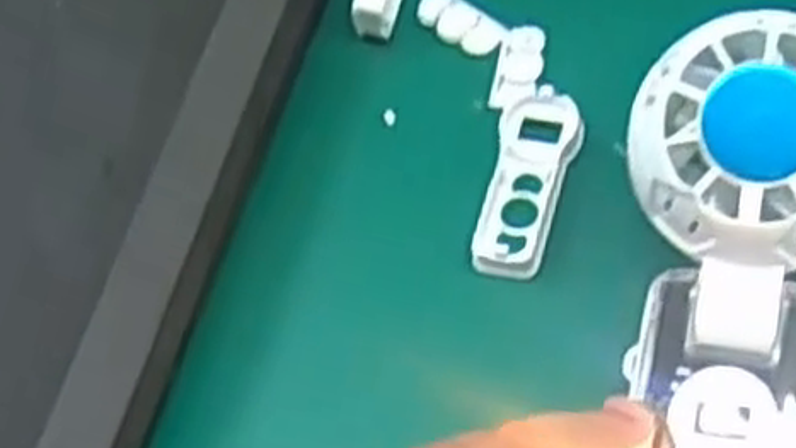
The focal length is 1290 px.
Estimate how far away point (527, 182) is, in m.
0.359
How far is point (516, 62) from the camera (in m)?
0.380
